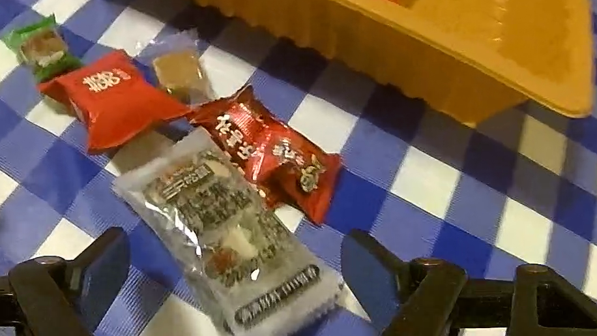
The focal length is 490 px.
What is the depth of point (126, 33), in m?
0.25
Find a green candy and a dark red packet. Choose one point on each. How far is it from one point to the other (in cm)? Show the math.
Green candy: at (42, 49), depth ≈ 22.7 cm
Dark red packet: at (269, 156), depth ≈ 18.7 cm
Offset across the image ≈ 12.0 cm
Depth offset = 22.7 - 18.7 = 4.0 cm
Distance = √(offset across the image² + depth offset²) = √(12.0² + 4.0²) = 12.6 cm
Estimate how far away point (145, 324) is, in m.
0.17
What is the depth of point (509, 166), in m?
0.21
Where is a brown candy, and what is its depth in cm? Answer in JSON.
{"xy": [177, 72], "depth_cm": 22.0}
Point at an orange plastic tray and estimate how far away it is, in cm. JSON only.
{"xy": [555, 74], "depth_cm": 17.1}
